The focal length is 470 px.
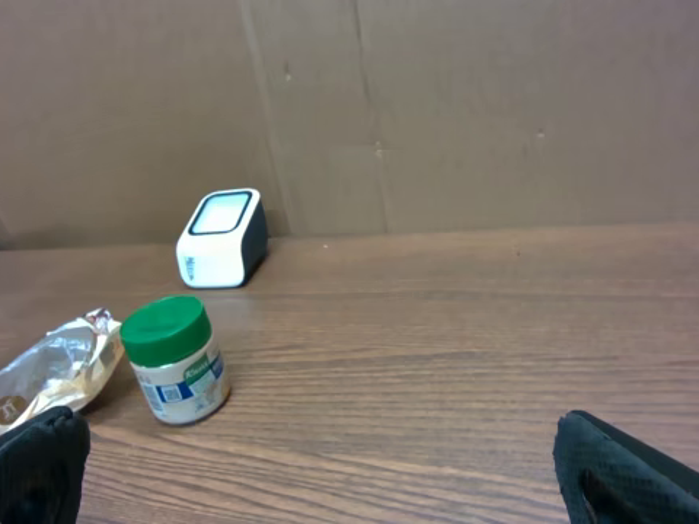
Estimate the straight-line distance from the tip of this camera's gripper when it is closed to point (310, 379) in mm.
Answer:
312

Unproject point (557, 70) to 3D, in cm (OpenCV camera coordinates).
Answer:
(22.1, -20.5, 50.9)

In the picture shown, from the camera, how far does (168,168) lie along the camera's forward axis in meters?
0.71

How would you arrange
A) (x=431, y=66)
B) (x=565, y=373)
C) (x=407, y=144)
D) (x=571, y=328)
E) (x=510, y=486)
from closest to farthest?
(x=510, y=486) < (x=565, y=373) < (x=571, y=328) < (x=431, y=66) < (x=407, y=144)

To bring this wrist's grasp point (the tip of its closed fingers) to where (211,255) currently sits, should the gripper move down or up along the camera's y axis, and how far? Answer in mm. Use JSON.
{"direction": "up", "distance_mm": 42}

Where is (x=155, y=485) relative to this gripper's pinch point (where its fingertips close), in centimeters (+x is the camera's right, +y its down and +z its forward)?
(-13.1, 12.1, 22.7)

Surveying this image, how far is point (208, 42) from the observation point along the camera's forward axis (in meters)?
0.60

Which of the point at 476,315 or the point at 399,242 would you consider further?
the point at 399,242

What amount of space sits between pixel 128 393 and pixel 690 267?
1.757ft

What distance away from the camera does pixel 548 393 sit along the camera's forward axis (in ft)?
1.12

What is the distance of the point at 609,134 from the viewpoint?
52.4 cm

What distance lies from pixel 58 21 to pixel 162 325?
565 millimetres

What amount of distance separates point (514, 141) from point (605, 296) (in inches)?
8.30

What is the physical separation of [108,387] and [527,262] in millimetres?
441

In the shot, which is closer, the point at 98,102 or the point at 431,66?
the point at 431,66

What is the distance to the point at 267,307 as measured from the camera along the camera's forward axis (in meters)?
0.52

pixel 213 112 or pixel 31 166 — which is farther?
pixel 31 166

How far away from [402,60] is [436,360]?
1.146ft

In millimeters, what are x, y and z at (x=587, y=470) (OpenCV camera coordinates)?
(42, 37, 85)

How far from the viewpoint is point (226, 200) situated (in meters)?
0.62

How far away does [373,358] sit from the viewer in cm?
40.9

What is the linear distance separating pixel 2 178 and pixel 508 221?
34.73 inches

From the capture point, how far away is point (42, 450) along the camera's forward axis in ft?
0.26

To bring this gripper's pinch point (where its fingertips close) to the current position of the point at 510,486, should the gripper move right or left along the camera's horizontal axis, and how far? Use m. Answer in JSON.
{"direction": "right", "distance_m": 0.099}

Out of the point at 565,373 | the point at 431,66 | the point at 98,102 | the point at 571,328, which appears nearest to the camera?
the point at 565,373

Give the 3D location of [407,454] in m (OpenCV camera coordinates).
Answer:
(0.038, 0.127, 0.314)

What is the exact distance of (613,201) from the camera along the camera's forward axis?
1.822 feet
